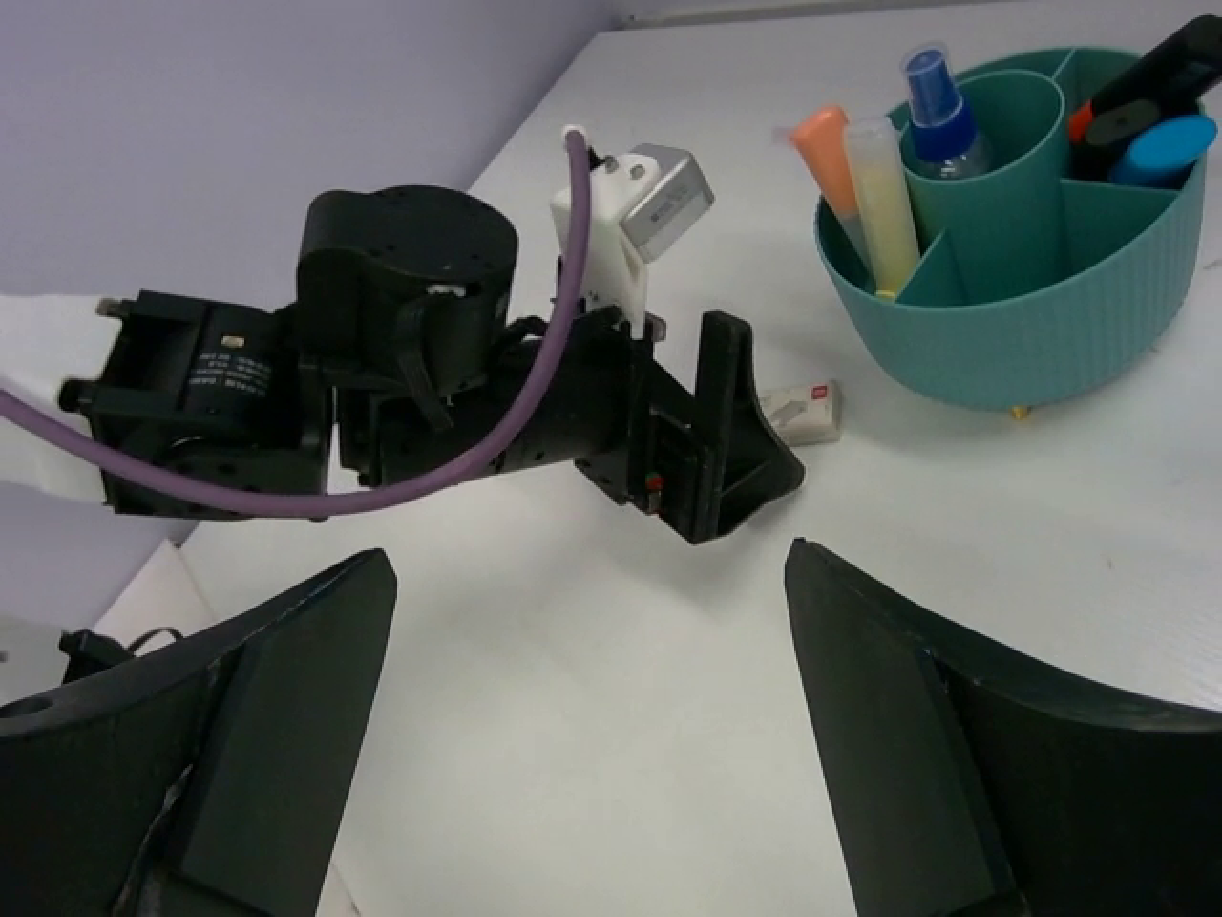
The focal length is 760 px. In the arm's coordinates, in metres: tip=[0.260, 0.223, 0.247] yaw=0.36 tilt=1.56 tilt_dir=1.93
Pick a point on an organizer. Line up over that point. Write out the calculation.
Organizer: pixel (978, 323)
Going straight down, the gripper lands at: (886, 818)
Error right in the picture: about 0.095 m
Error up in the picture: about 0.145 m
Picture right, in the arm's axes = (cos(yaw), sin(yaw)) = (cos(0.36), sin(0.36)) = (0.936, 0.352)
Picture up, in the arm's axes = (-sin(yaw), cos(yaw)) = (-0.352, 0.936)
Move = error right * picture right + error up * picture up = 0.095 * (0.936, 0.352) + 0.145 * (-0.352, 0.936) = (0.038, 0.169) m
Goal = tip + move = (0.260, 0.223) + (0.038, 0.169) = (0.298, 0.392) m
Length of the move = sqrt(0.038^2 + 0.169^2) = 0.173 m
Already lined up (within 0.02 m)? 0.173 >= 0.02, so no
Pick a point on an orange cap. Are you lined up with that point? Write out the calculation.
Orange cap: pixel (816, 138)
Going straight down, the gripper lands at: (886, 818)
Error right in the picture: about 0.064 m (measured parallel to the ground, though from here the point appears left of the landing spot)
Error up in the picture: about 0.230 m
Picture right, in the arm's axes = (cos(yaw), sin(yaw)) = (cos(0.36), sin(0.36)) = (0.936, 0.352)
Picture up, in the arm's axes = (-sin(yaw), cos(yaw)) = (-0.352, 0.936)
Move = error right * picture right + error up * picture up = 0.064 * (0.936, 0.352) + 0.230 * (-0.352, 0.936) = (-0.021, 0.238) m
Goal = tip + move = (0.260, 0.223) + (-0.021, 0.238) = (0.239, 0.461) m
Length of the move = sqrt((-0.021)^2 + 0.238^2) = 0.239 m
Lined up (within 0.02 m)? 0.239 >= 0.02, so no
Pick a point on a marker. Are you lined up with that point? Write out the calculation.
Marker: pixel (1180, 67)
Going straight down, the gripper lands at: (886, 818)
Error right in the picture: about 0.179 m
Error up in the picture: about 0.180 m
Picture right, in the arm's axes = (cos(yaw), sin(yaw)) = (cos(0.36), sin(0.36)) = (0.936, 0.352)
Picture up, in the arm's axes = (-sin(yaw), cos(yaw)) = (-0.352, 0.936)
Move = error right * picture right + error up * picture up = 0.179 * (0.936, 0.352) + 0.180 * (-0.352, 0.936) = (0.104, 0.231) m
Goal = tip + move = (0.260, 0.223) + (0.104, 0.231) = (0.364, 0.454) m
Length of the move = sqrt(0.104^2 + 0.231^2) = 0.253 m
Lined up (within 0.02 m)? 0.253 >= 0.02, so no
